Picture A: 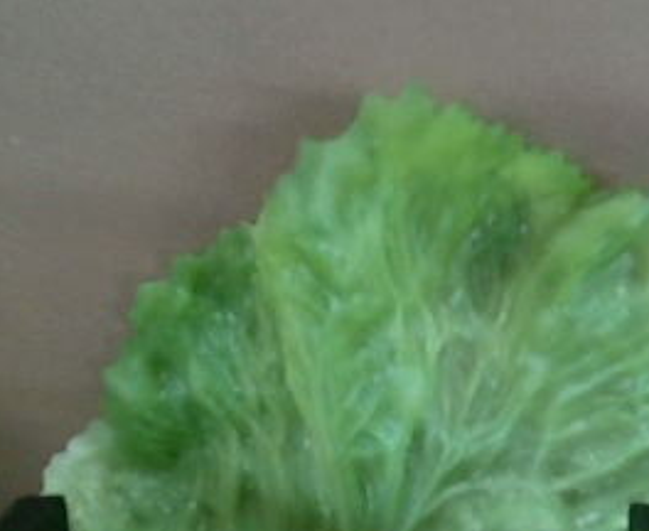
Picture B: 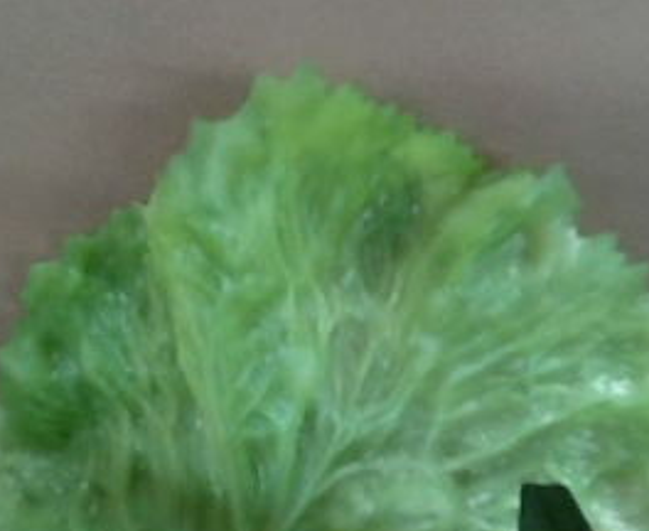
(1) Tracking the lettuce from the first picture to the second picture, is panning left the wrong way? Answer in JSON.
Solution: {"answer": "no"}
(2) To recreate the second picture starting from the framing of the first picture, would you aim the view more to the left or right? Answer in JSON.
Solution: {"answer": "right"}
